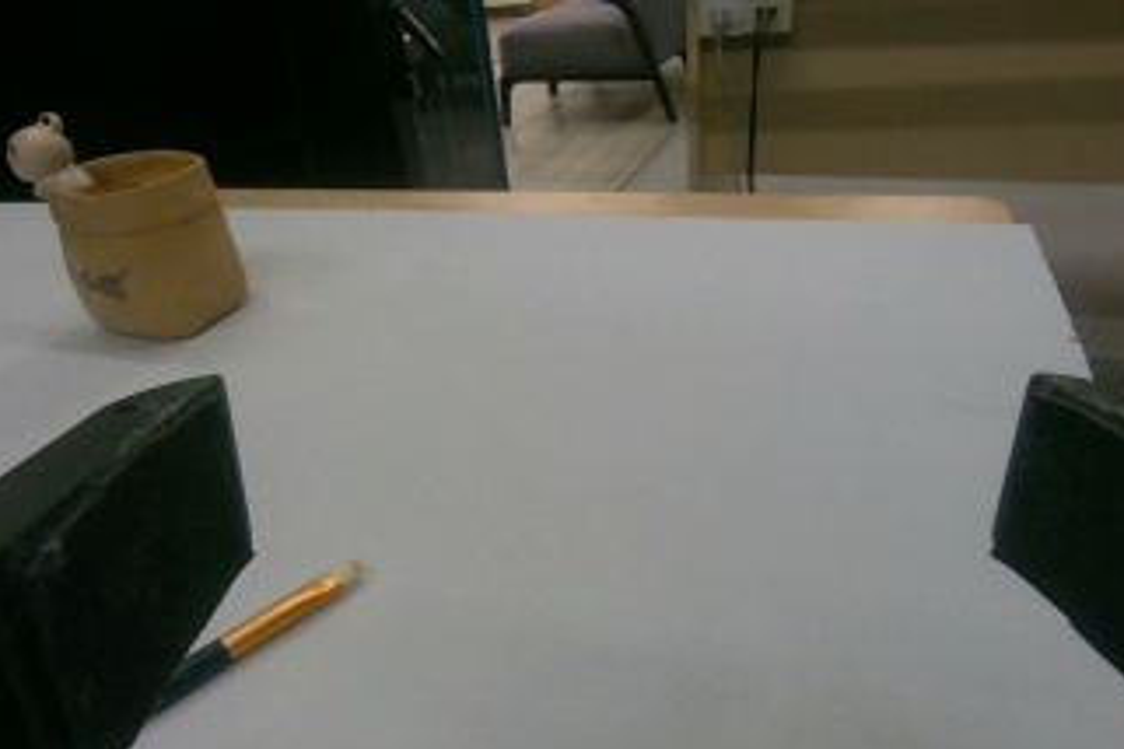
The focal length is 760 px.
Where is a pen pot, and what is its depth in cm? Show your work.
Position in the image: (152, 260)
Edges: (68, 272), (221, 221)
Apparent span = sqrt((221 - 68)^2 + (272 - 221)^2) = 161 px
Actual span: about 7.8 cm
Distance from the camera = focal length * actual span / apparent span = 760 * 7.8 / 161 = 36.8 cm
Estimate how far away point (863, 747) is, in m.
0.171
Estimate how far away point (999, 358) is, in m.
0.293
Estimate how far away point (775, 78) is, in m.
1.475
